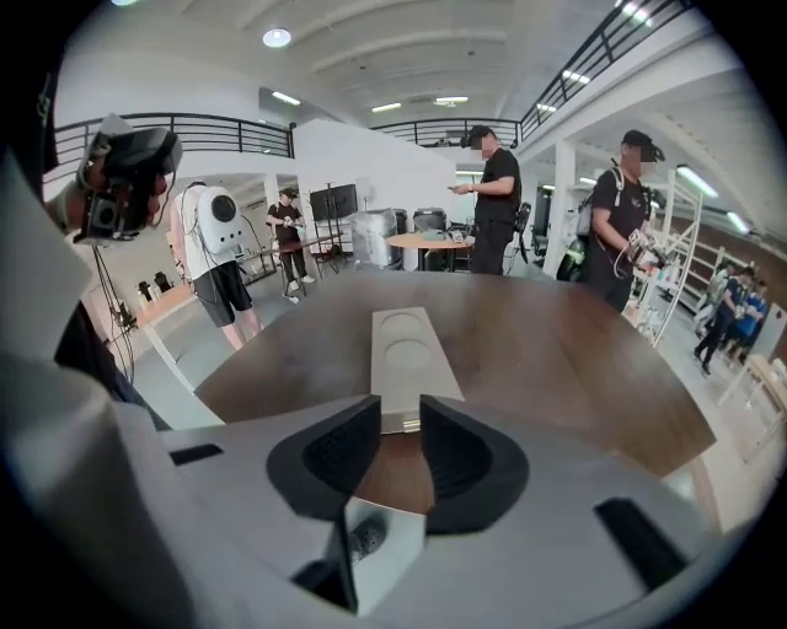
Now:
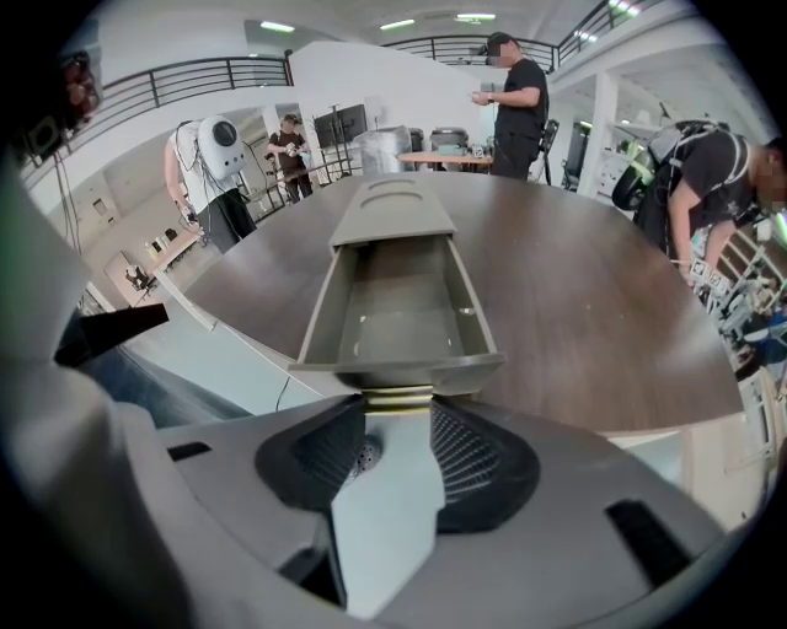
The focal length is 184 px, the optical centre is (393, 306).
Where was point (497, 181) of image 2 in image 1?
[478, 279]
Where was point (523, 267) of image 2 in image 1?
[508, 394]
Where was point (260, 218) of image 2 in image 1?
[250, 280]
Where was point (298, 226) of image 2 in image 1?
[309, 338]
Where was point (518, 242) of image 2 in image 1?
[503, 366]
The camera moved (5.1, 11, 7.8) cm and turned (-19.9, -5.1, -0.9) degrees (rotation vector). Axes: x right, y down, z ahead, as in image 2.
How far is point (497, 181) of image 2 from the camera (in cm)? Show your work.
Same point in image 1: (478, 279)
Lens distortion: too large to triangulate
Depth: about 50.8 cm
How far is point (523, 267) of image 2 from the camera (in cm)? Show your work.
Same point in image 1: (508, 394)
Lens distortion: too large to triangulate
Depth: about 21.4 cm
